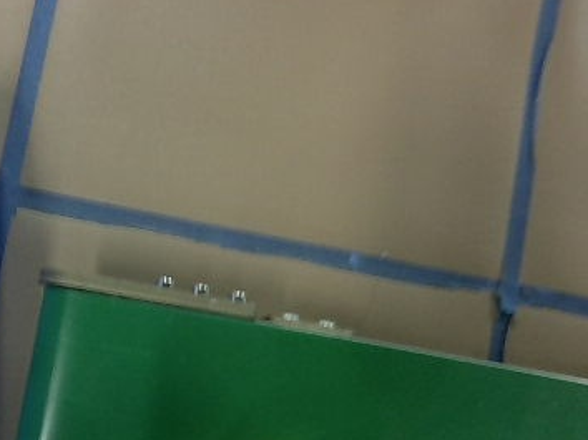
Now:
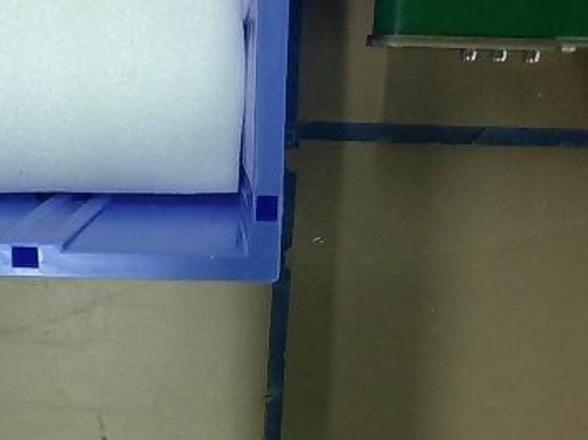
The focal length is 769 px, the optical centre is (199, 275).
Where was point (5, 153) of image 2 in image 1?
out of view
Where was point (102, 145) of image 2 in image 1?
out of view
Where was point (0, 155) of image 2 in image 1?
out of view
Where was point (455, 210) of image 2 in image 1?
out of view
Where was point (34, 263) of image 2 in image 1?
out of view
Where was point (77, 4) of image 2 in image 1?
out of view
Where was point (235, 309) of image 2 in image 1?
out of view
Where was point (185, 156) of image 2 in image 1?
out of view
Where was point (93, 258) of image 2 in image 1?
out of view
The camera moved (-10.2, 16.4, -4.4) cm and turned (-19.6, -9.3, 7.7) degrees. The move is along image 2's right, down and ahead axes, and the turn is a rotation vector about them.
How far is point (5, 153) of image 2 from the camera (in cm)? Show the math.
Same point in image 1: out of view, so can't triangulate
Depth: about 40.4 cm
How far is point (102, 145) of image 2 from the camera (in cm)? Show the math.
Same point in image 1: out of view, so can't triangulate
Depth: about 40.1 cm
